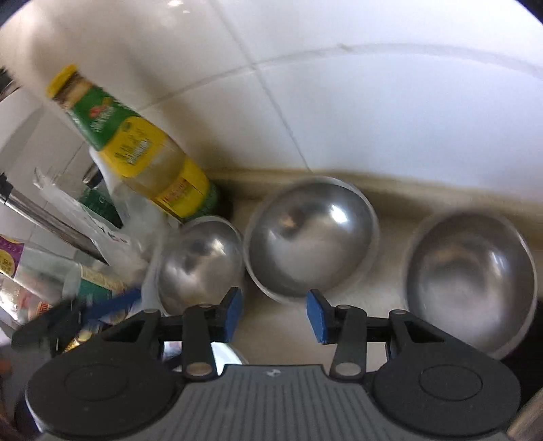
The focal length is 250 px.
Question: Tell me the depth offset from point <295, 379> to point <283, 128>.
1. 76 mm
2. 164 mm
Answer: 2

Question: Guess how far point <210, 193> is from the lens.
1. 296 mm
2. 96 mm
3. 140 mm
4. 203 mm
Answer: 1

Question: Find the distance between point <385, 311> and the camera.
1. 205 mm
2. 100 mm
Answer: 1

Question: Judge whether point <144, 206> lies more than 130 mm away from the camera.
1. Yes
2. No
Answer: 1

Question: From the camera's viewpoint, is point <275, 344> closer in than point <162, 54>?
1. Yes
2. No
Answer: 2

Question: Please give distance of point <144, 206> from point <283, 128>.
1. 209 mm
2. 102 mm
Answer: 1

